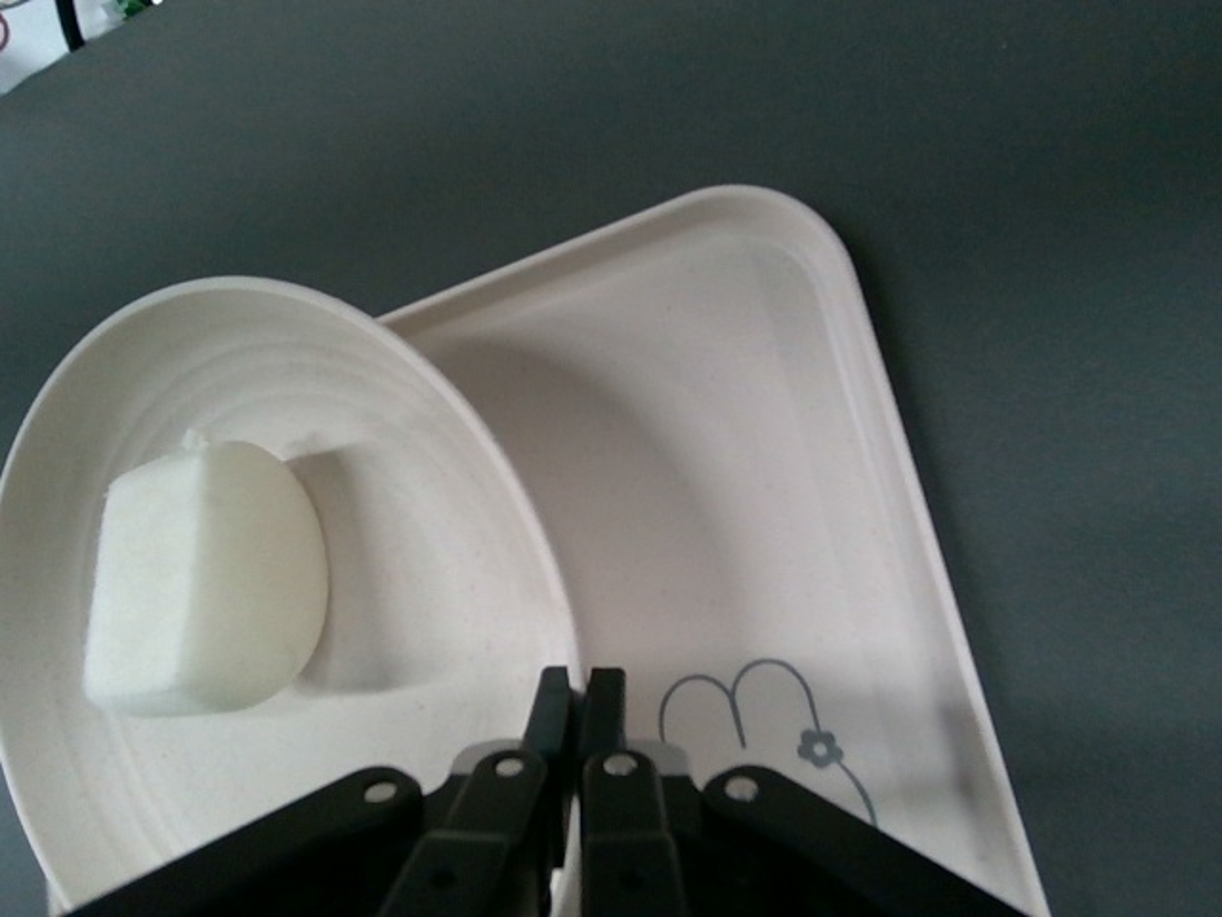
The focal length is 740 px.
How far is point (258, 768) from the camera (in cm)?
19.1
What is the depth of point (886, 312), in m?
0.189
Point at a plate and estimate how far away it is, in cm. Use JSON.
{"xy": [422, 575], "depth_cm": 17.7}
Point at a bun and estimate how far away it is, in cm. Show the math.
Pixel: (201, 575)
Edge pixels: (195, 716), (229, 443)
Apparent span = √((229 - 195)² + (716 - 443)²) = 275 px
Actual span ≈ 5.8 cm
Depth = focal length · actual span / apparent span = 740 · 5.8 / 275 = 15.6 cm
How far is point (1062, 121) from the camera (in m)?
0.180
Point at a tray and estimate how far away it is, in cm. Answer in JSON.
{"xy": [762, 440], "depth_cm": 19.2}
